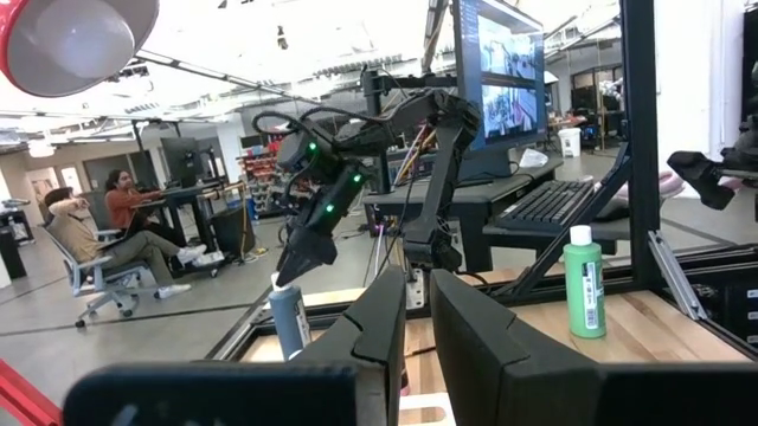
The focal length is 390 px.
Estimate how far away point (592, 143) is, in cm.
500.4
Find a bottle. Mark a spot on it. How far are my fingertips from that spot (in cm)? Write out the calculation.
Where the fingertips would meet: pixel (417, 283), depth ≈ 11.0 cm
Bottle: pixel (583, 256), depth ≈ 53.7 cm
Forward = object depth - fingertip depth = 53.7 - 11.0 = 42.7 cm
Right of the fingertips ≈ 27.2 cm
Down from the fingertips ≈ 3.7 cm
Distance = √(forward² + right² + down²) = √(42.7² + 27.2² + 3.7²) = 50.8 cm
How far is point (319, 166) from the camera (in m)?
0.523
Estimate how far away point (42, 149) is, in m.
4.773
